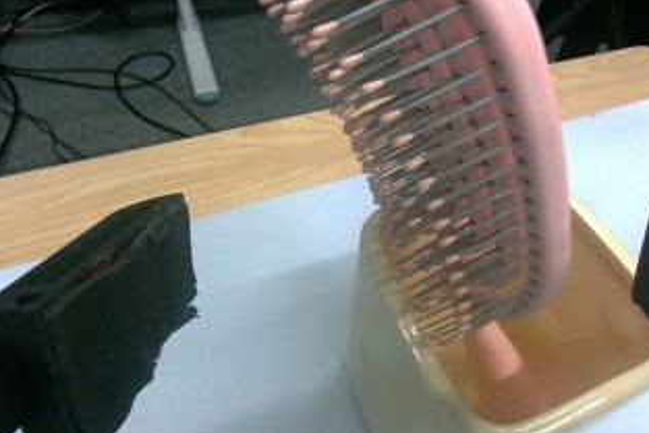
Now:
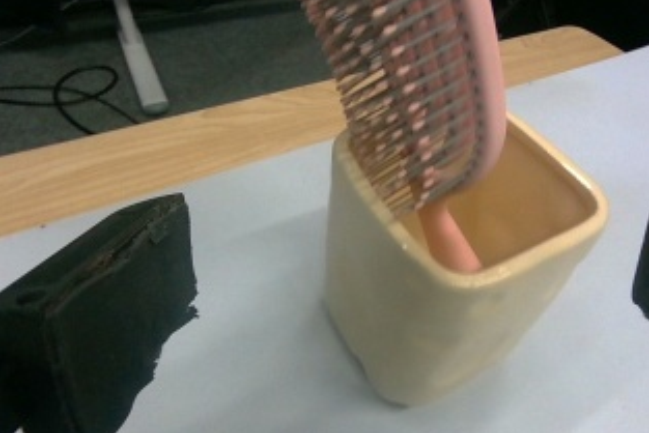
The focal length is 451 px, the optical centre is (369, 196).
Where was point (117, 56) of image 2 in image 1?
[175, 44]
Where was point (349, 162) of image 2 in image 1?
[378, 257]
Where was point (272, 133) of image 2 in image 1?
[310, 158]
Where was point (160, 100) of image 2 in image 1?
[212, 89]
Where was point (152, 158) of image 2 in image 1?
[186, 179]
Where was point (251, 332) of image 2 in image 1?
[267, 393]
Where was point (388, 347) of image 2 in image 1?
out of view
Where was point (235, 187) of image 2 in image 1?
[265, 221]
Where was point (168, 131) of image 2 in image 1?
[205, 149]
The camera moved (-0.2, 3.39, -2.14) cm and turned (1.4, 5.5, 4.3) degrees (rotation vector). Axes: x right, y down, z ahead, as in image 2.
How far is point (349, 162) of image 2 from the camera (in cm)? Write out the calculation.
Match in image 1: (378, 257)
Lens distortion: small
With the camera's turn undone = (378, 257) rotated by (-1.4, -5.5, -4.3) degrees = (340, 269)
Disparity in y = 269 - 162 = 107 px
Pixels from centre = 269 - 196 = 73 px
Depth = (focal length × move down - pixels from centre × move ahead) / disparity = (451 × 3.39 - 73 × (-2.14)) / 107 = (1528.89 - (-156.22)) / 107 = 1685.11 / 107 = 15.7 cm
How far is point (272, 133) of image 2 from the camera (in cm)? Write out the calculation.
Match in image 1: (310, 158)
Lens distortion: small
With the camera's turn undone = (310, 158) rotated by (-1.4, -5.5, -4.3) degrees = (263, 175)
Disparity in y = 175 - 133 = 42 px
Pixels from centre = 175 - 196 = -21 px
Depth = (focal length × move down - pixels from centre × move ahead) / disparity = (451 × 3.39 - (-21) × (-2.14)) / 42 = (1528.89 - 44.94) / 42 = 1483.95 / 42 = 35.3 cm
